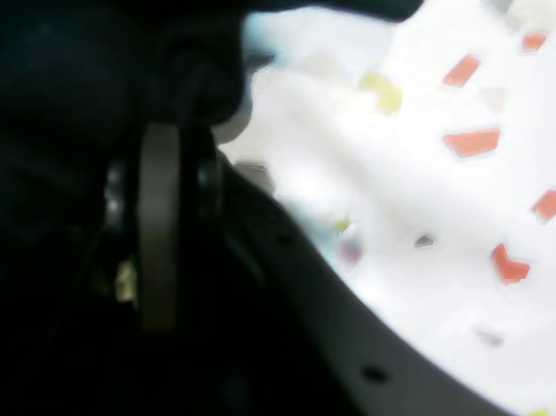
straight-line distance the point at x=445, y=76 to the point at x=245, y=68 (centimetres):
5.0
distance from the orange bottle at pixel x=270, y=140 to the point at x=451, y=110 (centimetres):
no orange bottle visible
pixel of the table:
x=531, y=194
